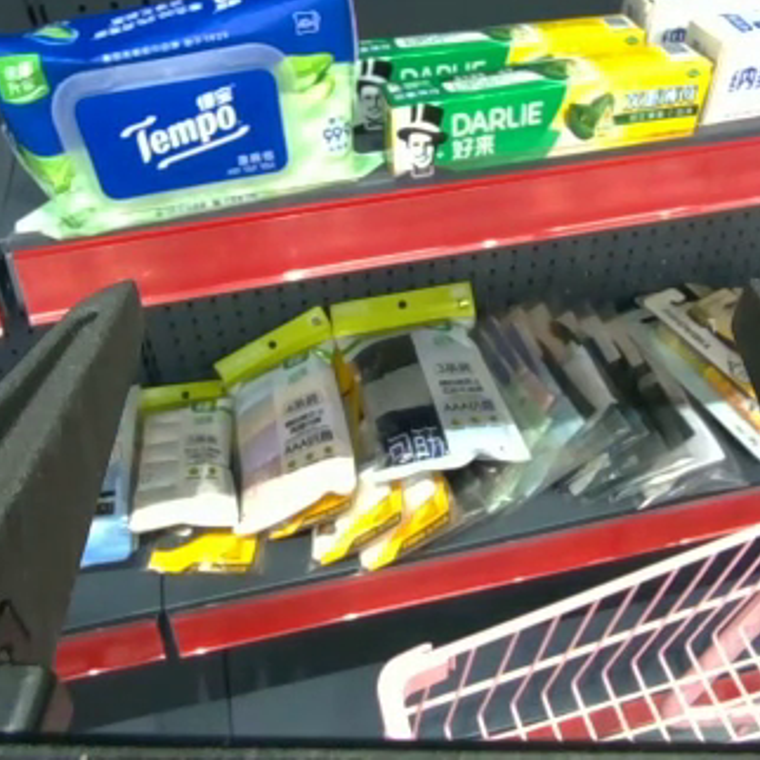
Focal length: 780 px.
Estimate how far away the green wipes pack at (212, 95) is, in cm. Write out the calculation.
Actual span: about 16.1 cm
Edge pixels: (8, 134), (351, 69)
Span in pixels = sqrt((351 - 8)^2 + (134 - 69)^2) = 349 px
Depth = focal length * actual span / span in pixels = 780 * 16.1 / 349 = 36.0 cm
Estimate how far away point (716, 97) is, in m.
0.45
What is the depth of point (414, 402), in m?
0.73
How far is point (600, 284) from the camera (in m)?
0.89
